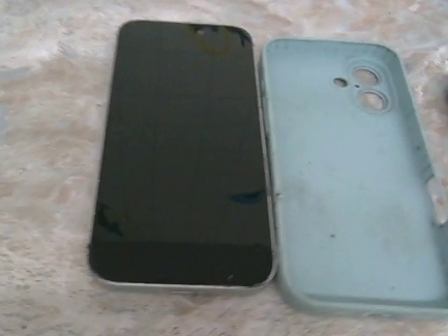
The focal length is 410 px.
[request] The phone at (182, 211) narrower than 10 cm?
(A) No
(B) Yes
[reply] (B) Yes
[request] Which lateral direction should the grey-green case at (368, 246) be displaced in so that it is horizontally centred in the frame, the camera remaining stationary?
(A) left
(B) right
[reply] (A) left
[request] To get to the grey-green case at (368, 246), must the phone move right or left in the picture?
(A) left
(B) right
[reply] (B) right
